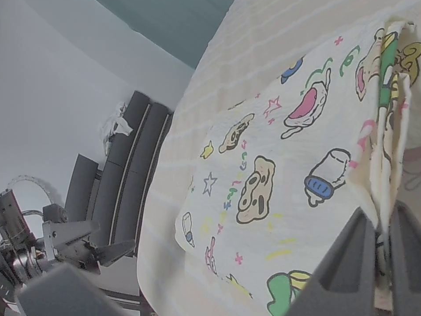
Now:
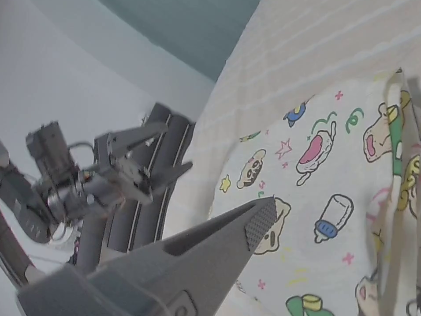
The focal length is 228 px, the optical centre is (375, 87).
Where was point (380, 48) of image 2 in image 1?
[384, 12]
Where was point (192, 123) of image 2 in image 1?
[171, 112]
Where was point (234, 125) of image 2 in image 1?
[218, 103]
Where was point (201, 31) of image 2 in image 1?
[184, 15]
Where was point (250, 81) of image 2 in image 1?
[235, 58]
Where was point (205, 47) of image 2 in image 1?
[187, 31]
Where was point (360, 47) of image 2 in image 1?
[361, 13]
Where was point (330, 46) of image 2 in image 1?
[326, 14]
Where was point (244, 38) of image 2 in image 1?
[229, 18]
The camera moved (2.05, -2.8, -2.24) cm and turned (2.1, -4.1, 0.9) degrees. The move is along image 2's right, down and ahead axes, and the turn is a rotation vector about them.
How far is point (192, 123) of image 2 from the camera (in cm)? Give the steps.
Same point in image 1: (171, 112)
Lens distortion: too large to triangulate
Estimated depth ≈ 163.5 cm
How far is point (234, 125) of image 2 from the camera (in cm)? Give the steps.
Same point in image 1: (218, 103)
Lens distortion: too large to triangulate
Estimated depth ≈ 41.4 cm
